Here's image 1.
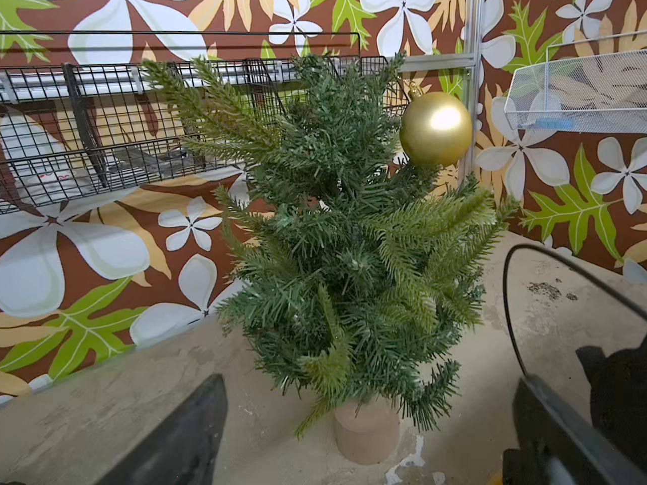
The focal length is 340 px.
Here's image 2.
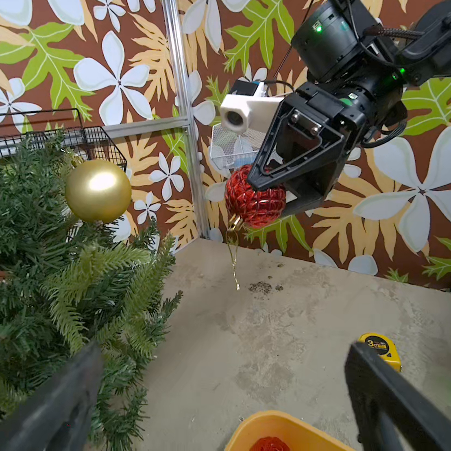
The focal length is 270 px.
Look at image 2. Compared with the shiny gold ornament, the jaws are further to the right in the image.
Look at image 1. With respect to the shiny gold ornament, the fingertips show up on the left side of the frame.
